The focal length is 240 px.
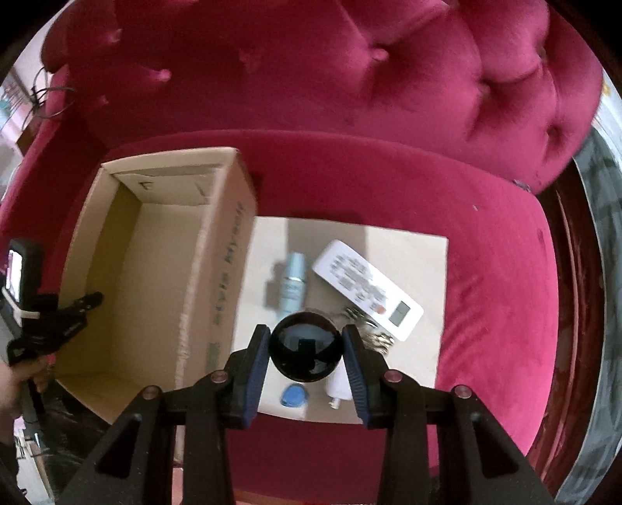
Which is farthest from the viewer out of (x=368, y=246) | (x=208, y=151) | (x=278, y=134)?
(x=278, y=134)

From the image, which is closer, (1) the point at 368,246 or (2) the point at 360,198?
(1) the point at 368,246

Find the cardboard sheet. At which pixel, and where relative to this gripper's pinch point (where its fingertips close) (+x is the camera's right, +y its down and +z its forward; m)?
(408, 249), offset (0.121, -0.060, 0.140)

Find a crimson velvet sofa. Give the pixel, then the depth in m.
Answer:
(389,187), 0.304 m

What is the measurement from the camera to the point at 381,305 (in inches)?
9.66

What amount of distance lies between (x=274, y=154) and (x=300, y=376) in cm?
32.1

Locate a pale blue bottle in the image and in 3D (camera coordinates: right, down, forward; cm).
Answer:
(294, 282), at (-1.4, 1.5, 25.2)

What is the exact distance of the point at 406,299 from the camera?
0.247m

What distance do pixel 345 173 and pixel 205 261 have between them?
230 mm

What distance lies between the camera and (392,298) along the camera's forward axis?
247mm

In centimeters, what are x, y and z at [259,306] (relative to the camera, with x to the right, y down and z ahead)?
(-5.4, 4.4, 26.9)

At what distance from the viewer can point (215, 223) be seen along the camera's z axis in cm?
18.3

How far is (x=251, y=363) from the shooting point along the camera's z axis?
8.4 cm

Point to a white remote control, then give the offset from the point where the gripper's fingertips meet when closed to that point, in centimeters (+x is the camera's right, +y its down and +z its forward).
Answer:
(367, 289), offset (6.3, -1.3, 11.9)

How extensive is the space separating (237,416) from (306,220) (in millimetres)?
249

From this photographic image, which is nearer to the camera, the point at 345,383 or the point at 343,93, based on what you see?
the point at 345,383

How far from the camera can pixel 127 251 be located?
0.950 ft

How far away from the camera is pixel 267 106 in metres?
0.314

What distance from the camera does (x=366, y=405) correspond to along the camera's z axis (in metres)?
0.067

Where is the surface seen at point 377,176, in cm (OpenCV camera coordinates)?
(10.0, -13.0, 31.1)

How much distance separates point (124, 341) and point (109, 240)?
0.144 m
